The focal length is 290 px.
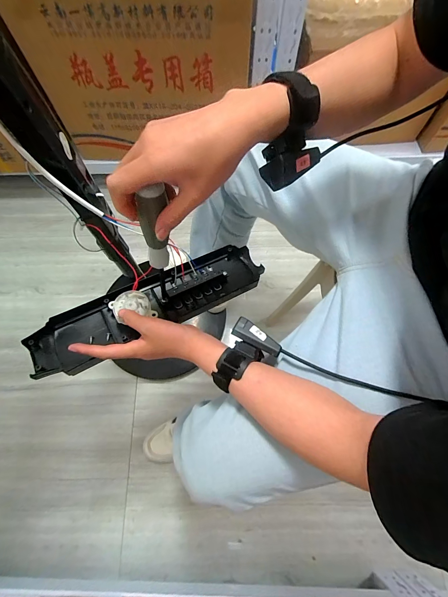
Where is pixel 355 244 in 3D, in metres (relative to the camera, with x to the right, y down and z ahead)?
(0.195, -0.081, 0.424)

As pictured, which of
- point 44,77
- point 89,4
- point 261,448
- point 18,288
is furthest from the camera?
point 18,288

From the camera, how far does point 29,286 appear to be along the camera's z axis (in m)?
1.06

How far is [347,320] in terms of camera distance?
0.39 m

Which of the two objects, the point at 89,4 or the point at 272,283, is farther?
the point at 272,283

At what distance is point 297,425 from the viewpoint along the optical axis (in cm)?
30.1

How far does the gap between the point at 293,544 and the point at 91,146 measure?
1.41m

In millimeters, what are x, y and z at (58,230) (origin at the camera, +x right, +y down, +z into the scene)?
(-668, -274, 1150)

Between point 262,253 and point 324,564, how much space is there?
0.92 meters

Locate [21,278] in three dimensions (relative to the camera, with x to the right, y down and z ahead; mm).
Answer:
(-759, -74, 1069)

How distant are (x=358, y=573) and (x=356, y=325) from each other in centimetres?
74.7

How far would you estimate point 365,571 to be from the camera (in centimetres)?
71.6

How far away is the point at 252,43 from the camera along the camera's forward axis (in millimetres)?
722

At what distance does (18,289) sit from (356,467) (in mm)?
1200

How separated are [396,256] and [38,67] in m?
1.06

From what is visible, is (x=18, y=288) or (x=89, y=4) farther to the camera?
(x=18, y=288)

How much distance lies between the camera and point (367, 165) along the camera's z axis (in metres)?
0.46

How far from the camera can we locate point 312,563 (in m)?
0.72

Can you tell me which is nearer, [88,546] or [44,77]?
[88,546]

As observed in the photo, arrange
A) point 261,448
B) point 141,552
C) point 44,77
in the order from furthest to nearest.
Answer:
1. point 44,77
2. point 141,552
3. point 261,448

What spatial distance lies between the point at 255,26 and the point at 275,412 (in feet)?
2.84

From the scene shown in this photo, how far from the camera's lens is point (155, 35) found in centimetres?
73.6

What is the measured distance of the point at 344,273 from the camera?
427 millimetres
